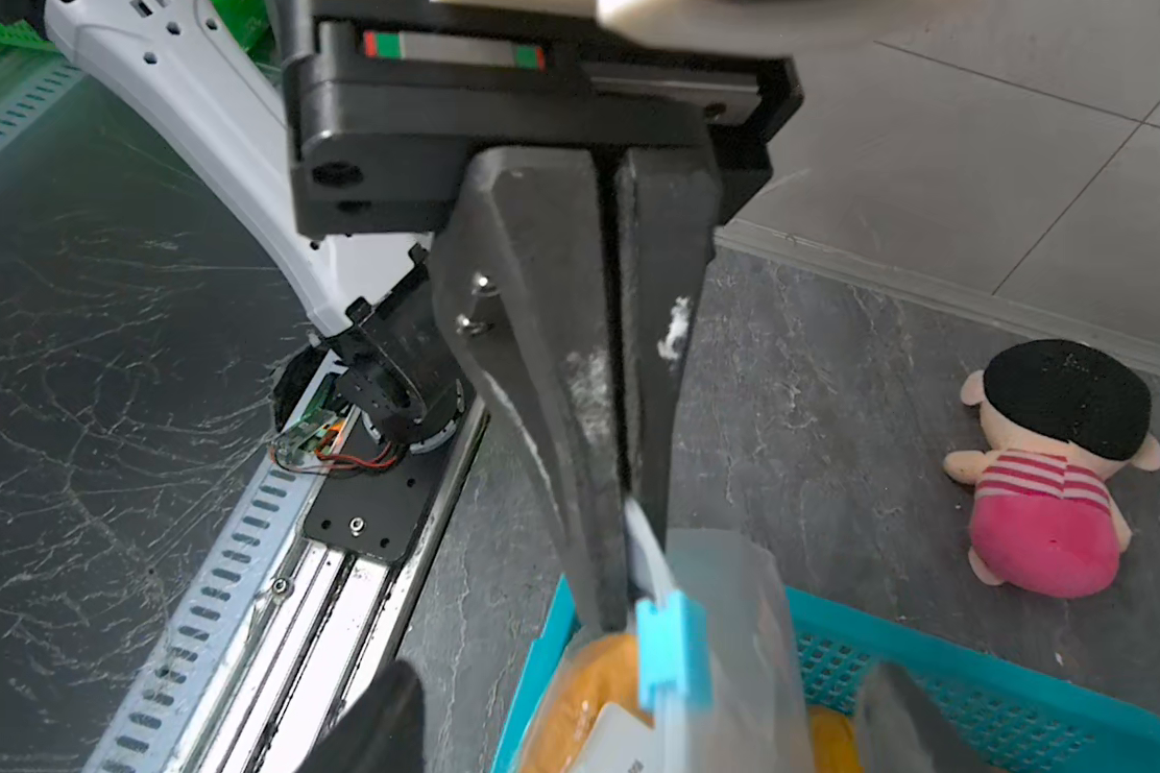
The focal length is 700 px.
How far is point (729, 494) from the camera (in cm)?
51.6
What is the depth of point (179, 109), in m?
0.345
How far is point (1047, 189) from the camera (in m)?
0.624
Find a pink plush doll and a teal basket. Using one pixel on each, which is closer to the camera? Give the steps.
Pink plush doll: pixel (1061, 402), depth: about 51.3 cm
Teal basket: pixel (1110, 763), depth: about 37.8 cm
Depths: 37.8 < 51.3
Closer: teal basket
